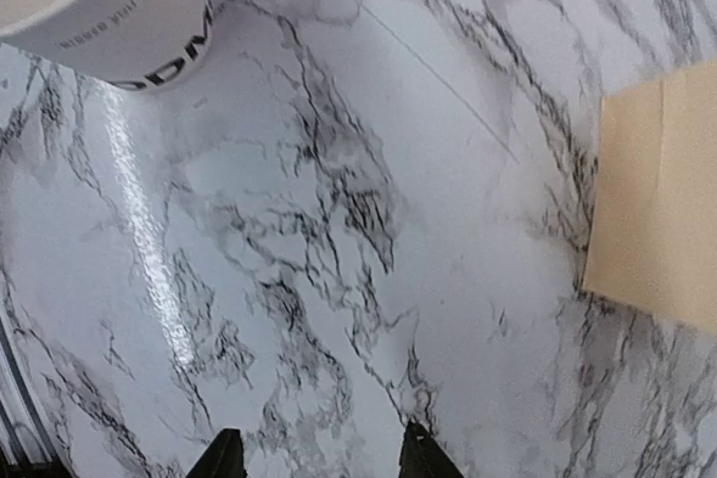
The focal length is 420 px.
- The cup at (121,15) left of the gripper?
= Yes.
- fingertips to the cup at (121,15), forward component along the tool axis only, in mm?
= 57
